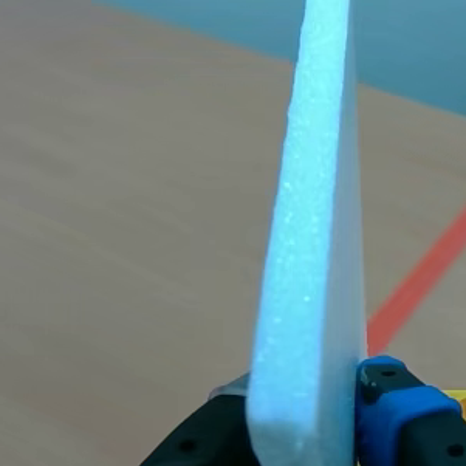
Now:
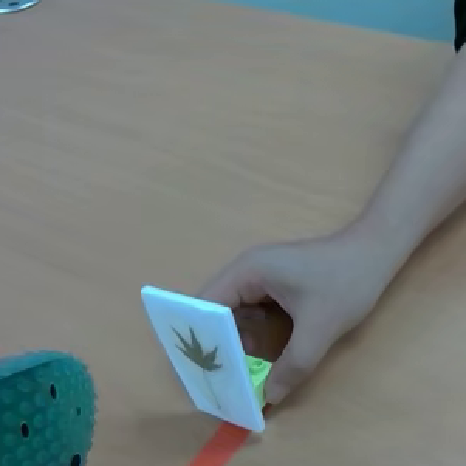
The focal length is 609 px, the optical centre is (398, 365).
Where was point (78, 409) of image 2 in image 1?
on the gripper
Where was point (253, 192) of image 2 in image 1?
[199, 267]
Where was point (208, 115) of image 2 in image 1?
[154, 162]
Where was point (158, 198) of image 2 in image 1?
[73, 261]
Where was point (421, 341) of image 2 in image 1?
out of view
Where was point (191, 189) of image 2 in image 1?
[118, 254]
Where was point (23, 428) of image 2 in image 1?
on the gripper
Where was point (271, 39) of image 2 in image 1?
[242, 83]
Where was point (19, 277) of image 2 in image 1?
out of view
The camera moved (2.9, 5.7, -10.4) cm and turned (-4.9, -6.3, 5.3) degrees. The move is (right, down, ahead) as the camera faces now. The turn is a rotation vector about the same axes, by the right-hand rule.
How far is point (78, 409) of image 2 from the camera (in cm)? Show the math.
Match in image 1: it moves with the camera, so can't triangulate
Depth: about 10.7 cm
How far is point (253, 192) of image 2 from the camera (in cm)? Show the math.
Match in image 1: (199, 267)
Lens distortion: small
Without the rotation = (199, 267) rotated by (4.9, 6.3, -5.3) degrees = (258, 232)
Parallax in y = 232 - 192 = 40 px
Pixels from centre = 232 - 365 = -133 px
Depth = (focal length * move down - pixels from centre * move ahead) / parallax = (609 * 5.7 - (-133) * (-10.4)) / 40 = (3471.3 - 1383.2) / 40 = 2088.1 / 40 = 52.2 cm
